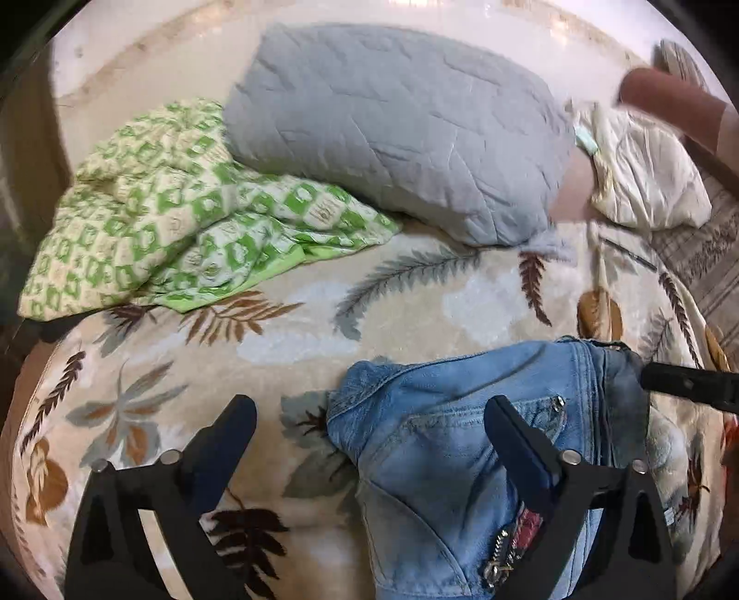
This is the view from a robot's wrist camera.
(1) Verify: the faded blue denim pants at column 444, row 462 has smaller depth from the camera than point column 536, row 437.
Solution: no
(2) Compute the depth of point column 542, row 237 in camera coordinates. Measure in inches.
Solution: 14.5 inches
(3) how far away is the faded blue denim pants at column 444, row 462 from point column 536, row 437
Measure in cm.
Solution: 6.8 centimetres
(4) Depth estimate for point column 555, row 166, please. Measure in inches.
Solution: 13.4 inches
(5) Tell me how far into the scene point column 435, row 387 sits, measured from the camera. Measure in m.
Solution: 0.155 metres
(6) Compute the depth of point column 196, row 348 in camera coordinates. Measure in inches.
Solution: 10.1 inches
